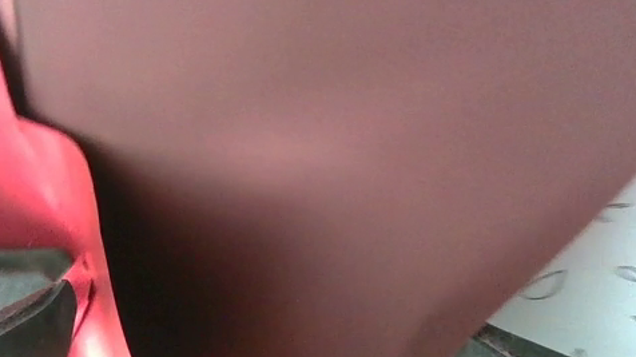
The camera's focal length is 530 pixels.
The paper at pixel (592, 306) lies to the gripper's right.
